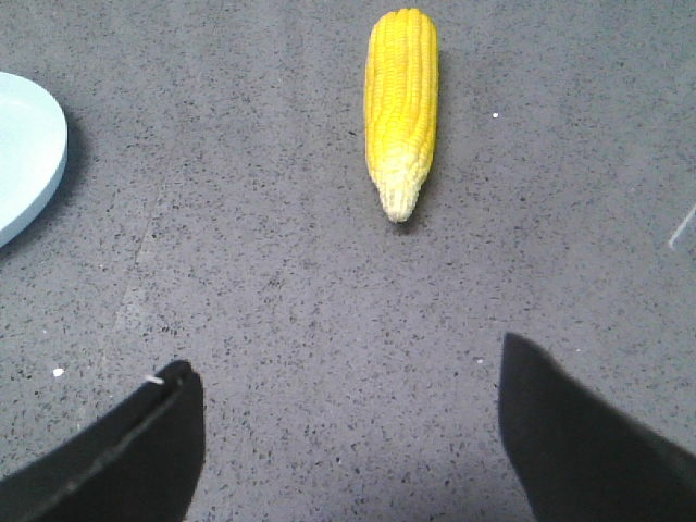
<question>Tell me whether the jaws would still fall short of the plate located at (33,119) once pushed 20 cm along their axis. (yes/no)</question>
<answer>Yes</answer>
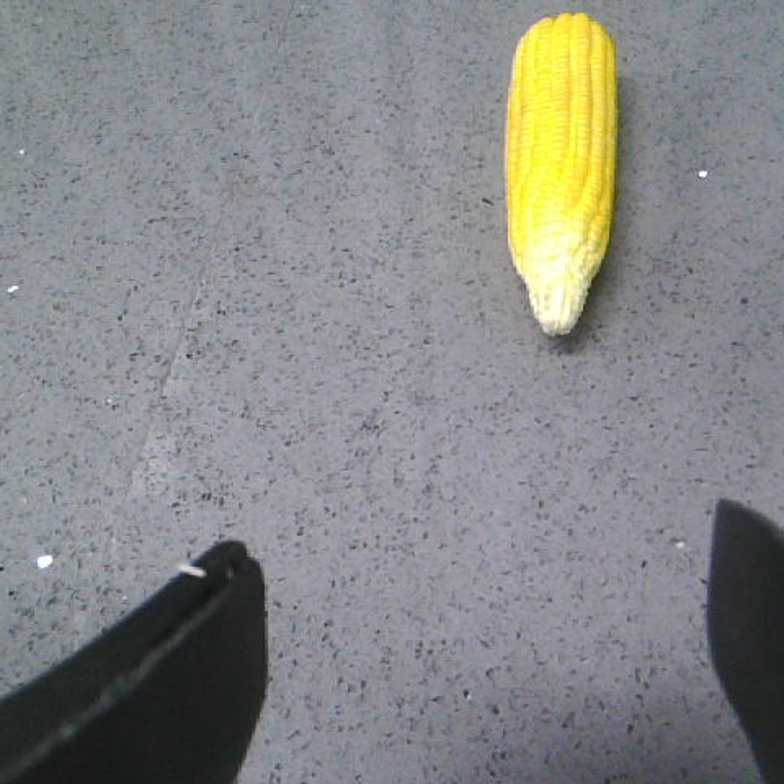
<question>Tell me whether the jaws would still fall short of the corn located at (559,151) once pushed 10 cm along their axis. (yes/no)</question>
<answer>Yes</answer>
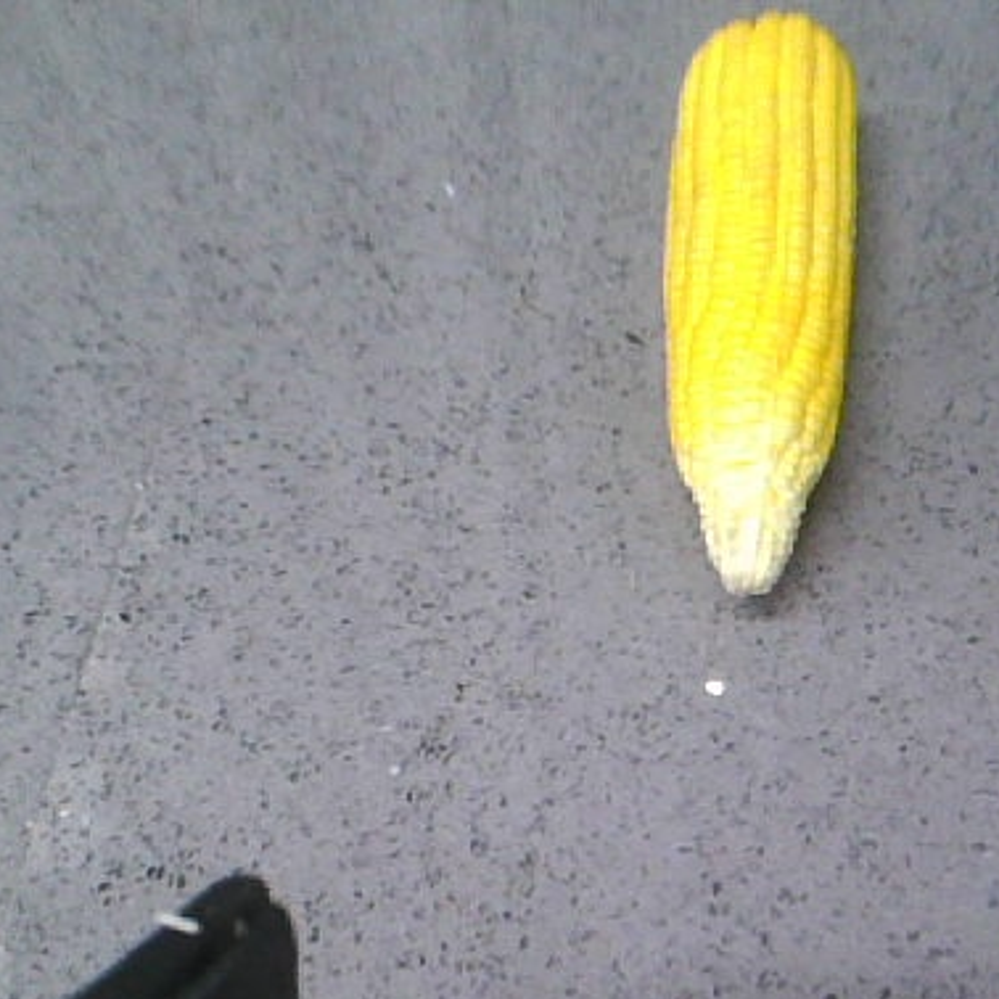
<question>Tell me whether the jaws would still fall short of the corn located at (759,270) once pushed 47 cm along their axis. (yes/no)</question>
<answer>No</answer>
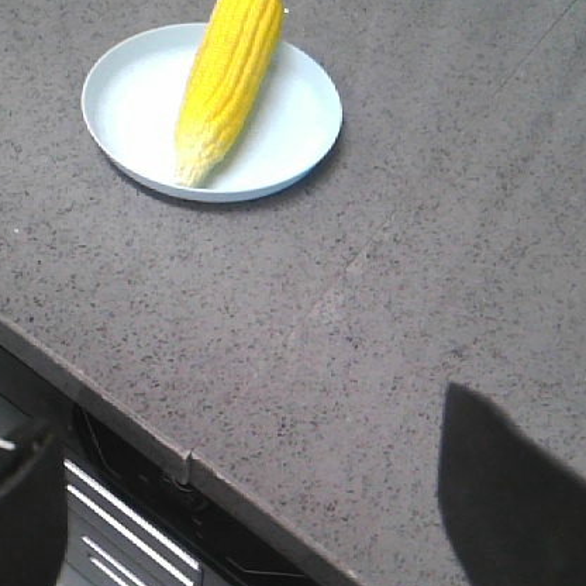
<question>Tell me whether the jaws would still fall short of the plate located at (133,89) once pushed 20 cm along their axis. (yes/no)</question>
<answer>Yes</answer>
